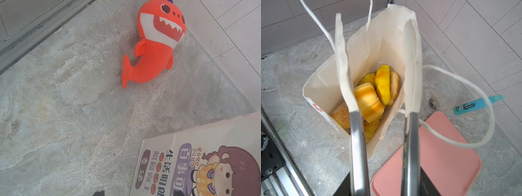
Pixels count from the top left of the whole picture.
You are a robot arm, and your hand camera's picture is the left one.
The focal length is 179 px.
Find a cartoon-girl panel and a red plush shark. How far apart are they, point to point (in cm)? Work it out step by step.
Cartoon-girl panel: pixel (223, 190), depth ≈ 19.2 cm
Red plush shark: pixel (154, 43), depth ≈ 39.3 cm
Difference in the image plane ≈ 21.0 cm
Depth difference = 39.3 - 19.2 = 20.1 cm
Straight-line distance = sqrt(difference in the image plane^2 + depth difference^2) = sqrt(21.0^2 + 20.1^2) = 29.1 cm
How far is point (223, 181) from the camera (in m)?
0.196
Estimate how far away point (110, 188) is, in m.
0.345
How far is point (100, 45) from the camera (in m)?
0.403
